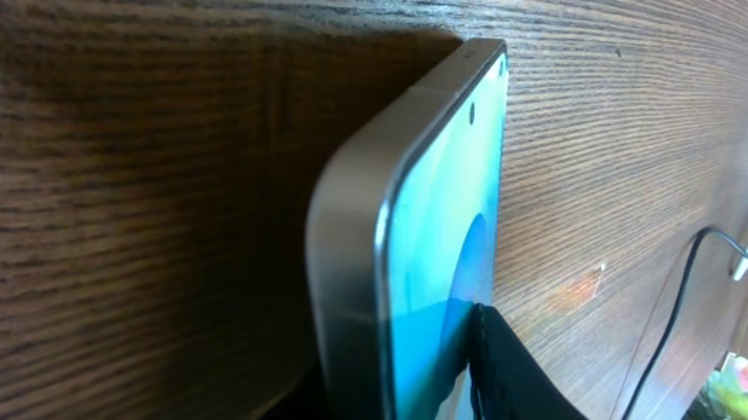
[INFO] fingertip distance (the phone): 0.05 metres
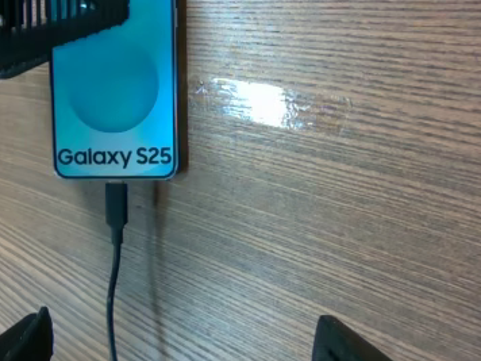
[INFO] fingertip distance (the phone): 0.17 metres
